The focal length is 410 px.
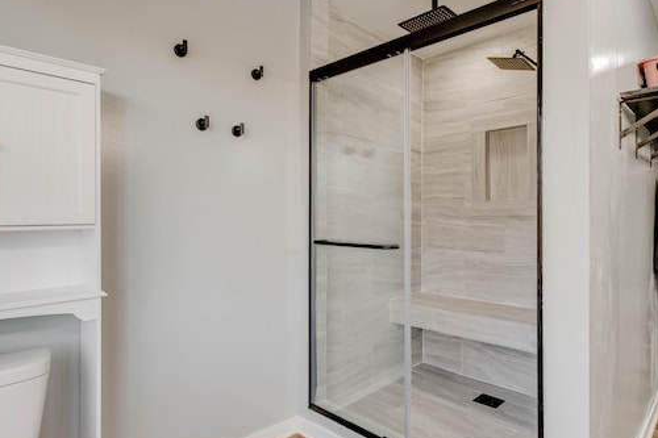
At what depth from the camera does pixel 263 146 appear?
90.2 inches

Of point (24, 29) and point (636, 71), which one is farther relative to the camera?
point (636, 71)

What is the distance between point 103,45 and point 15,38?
0.95 feet

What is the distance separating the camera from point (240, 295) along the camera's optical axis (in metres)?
2.18

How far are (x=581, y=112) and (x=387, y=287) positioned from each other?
148 centimetres

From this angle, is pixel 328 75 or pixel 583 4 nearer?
pixel 583 4

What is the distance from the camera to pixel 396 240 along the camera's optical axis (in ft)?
7.49

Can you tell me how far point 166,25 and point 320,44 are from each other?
892 millimetres

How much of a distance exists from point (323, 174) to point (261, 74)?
0.64 m

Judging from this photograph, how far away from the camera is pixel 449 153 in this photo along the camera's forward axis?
3.09 meters

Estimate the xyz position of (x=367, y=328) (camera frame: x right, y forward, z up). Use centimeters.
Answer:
(25, 258, -69)

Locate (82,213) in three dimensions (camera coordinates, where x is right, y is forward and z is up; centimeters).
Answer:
(-86, 148, 2)

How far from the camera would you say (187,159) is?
6.51 feet

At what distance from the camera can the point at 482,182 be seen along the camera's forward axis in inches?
115

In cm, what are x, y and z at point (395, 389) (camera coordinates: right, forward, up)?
(41, 247, -104)

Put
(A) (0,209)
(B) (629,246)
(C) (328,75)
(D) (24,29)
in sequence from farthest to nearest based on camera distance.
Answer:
(C) (328,75)
(B) (629,246)
(D) (24,29)
(A) (0,209)

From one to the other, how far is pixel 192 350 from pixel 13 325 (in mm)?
725

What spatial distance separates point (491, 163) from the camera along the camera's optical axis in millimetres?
2898

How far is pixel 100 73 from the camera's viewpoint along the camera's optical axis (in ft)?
5.00

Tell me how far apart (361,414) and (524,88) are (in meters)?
2.27

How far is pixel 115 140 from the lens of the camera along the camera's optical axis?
5.76 feet

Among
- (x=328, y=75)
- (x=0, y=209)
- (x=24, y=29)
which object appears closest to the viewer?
(x=0, y=209)
